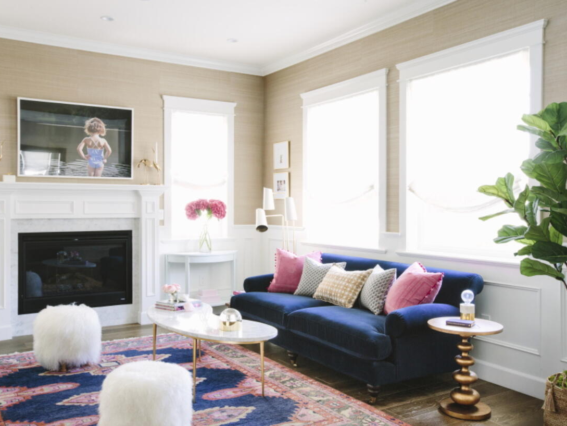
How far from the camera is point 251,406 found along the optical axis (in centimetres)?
331

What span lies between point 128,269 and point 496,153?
3.94 meters

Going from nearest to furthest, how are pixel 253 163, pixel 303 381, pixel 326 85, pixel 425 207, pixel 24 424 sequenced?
pixel 24 424 → pixel 303 381 → pixel 425 207 → pixel 326 85 → pixel 253 163

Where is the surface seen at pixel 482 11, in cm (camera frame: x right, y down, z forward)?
(153, -154, 404)

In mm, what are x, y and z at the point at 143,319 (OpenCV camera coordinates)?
(-1540, 1168, 5702)

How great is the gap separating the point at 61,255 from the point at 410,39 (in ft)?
13.3

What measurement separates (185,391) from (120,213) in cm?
330

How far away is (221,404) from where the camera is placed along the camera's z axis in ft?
11.0

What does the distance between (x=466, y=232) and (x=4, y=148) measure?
445 centimetres

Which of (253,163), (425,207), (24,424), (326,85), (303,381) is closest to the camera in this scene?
(24,424)

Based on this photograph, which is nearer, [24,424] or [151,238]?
[24,424]

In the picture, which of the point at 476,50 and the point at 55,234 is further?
the point at 55,234

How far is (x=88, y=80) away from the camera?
5.62 metres

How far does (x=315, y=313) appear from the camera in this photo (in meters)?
4.03

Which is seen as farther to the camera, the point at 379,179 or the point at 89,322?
the point at 379,179

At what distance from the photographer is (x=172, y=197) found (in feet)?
20.2

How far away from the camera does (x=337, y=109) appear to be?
5582mm

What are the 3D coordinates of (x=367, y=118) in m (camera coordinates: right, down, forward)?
(0.83, -0.94, 5.19)

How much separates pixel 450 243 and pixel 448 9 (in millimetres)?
1928

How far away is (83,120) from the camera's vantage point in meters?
5.55

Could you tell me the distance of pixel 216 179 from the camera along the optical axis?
253 inches

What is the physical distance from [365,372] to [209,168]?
363 cm

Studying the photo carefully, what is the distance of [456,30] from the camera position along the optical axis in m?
4.25
